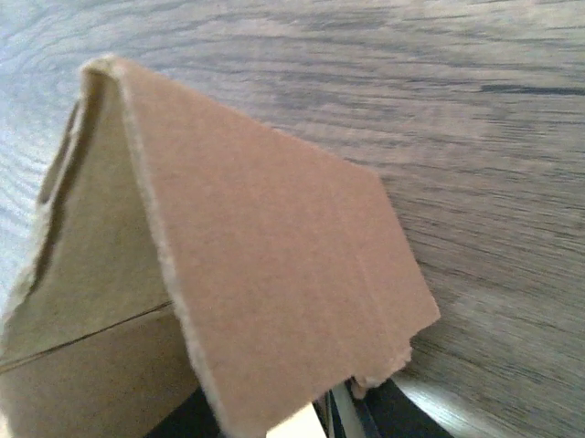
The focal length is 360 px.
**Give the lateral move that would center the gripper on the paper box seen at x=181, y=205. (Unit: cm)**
1.5 cm to the left.

